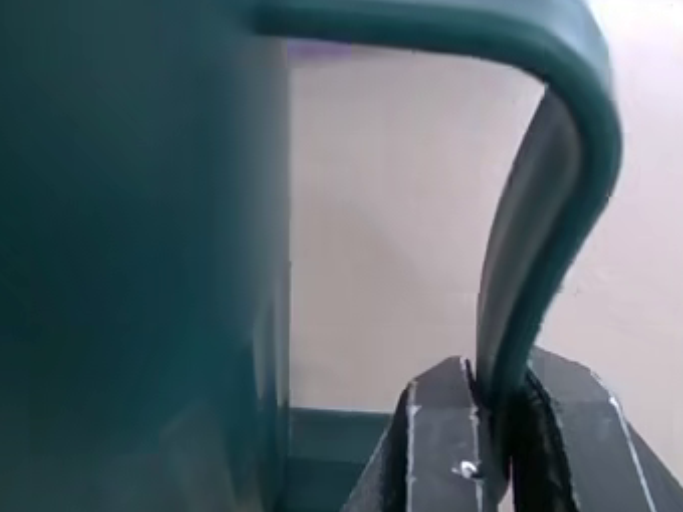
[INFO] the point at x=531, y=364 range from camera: 8.0 centimetres.
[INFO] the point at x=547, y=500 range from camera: 6.7 centimetres.
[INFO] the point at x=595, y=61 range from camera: 6.1 centimetres.
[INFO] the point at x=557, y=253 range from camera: 6.8 centimetres.
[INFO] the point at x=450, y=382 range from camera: 7.9 centimetres.
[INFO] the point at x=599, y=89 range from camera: 6.1 centimetres.
